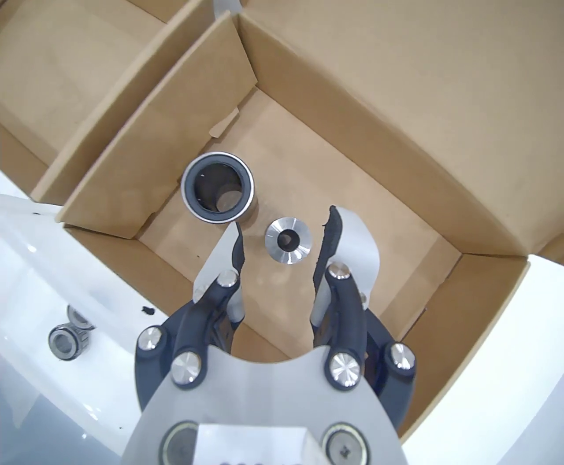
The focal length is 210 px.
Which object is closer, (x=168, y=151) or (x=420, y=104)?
(x=420, y=104)

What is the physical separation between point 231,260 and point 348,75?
5.78 inches

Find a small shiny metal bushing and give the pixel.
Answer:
(288,241)

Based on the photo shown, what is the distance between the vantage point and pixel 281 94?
0.646 feet

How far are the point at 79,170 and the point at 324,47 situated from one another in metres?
0.204

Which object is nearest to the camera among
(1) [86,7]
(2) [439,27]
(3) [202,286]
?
(3) [202,286]

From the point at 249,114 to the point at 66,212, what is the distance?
0.577 feet

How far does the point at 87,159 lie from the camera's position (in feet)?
0.519

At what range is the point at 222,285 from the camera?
0.084 m

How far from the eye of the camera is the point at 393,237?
21.6cm

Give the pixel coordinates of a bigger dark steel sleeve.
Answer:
(218,193)

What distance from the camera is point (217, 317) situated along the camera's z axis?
7.7 cm

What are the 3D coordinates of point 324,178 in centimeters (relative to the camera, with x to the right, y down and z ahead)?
(5.0, -4.5, 21.5)

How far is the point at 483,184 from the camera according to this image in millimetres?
140

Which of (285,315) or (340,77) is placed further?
(285,315)

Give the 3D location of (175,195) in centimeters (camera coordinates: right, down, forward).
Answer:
(-10.1, -2.7, 21.2)

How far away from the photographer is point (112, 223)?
179mm

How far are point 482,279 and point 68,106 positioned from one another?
45.0 centimetres

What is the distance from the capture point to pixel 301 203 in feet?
0.703
